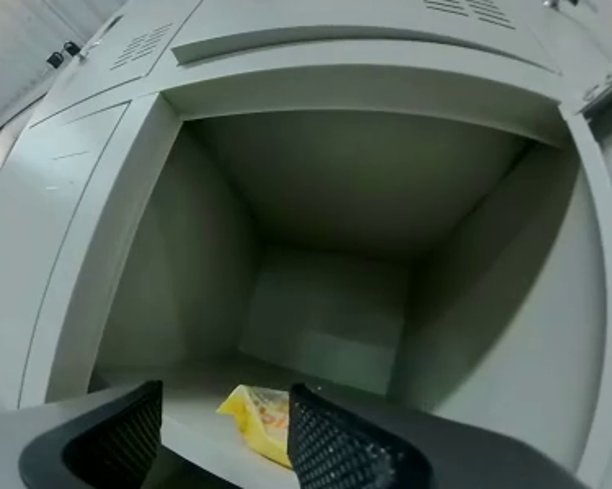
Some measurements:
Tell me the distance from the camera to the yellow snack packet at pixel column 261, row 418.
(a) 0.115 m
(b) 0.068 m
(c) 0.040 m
(a)
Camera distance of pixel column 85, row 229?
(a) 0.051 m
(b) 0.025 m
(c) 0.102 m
(c)
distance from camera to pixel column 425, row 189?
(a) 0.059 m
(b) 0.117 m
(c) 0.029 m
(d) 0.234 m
(d)
